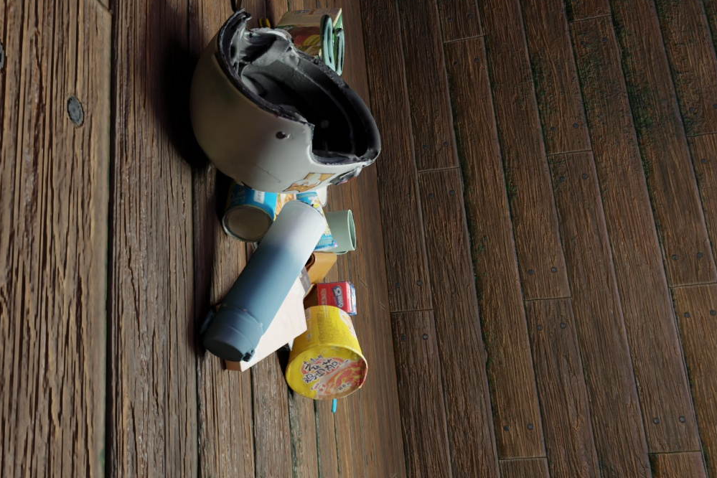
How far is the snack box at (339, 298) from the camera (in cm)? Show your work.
Edge pixels: (318, 298), (356, 298)
True size parallel to the image plane ≈ 7.3 cm
Size in pixels = 356 - 318 = 38 px
Focal length ≈ 660 px
Distance from the camera = focal length × true size / size in pixels = 660 × 7.3 / 38 = 126.8 cm
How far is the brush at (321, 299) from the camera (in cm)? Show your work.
Edge pixels: (332, 288), (332, 412)
True size parallel to the image plane ≈ 24.4 cm
Size in pixels = 412 - 288 = 124 px
Distance from the camera = focal length × true size / size in pixels = 660 × 24.4 / 124 = 129.9 cm
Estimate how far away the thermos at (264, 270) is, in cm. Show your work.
Edge pixels: (312, 206), (218, 357)
True size parallel to the image plane ≈ 21.5 cm
Size in pixels = √((312 - 218)² + (357 - 206)²) = 178 px
Distance from the camera = focal length × true size / size in pixels = 660 × 21.5 / 178 = 79.7 cm
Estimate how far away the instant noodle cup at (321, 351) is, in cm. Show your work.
Edge pixels: (326, 305), (326, 399)
True size parallel to the image plane ≈ 16.1 cm
Size in pixels = 399 - 305 = 94 px
Distance from the camera = focal length × true size / size in pixels = 660 × 16.1 / 94 = 113.0 cm
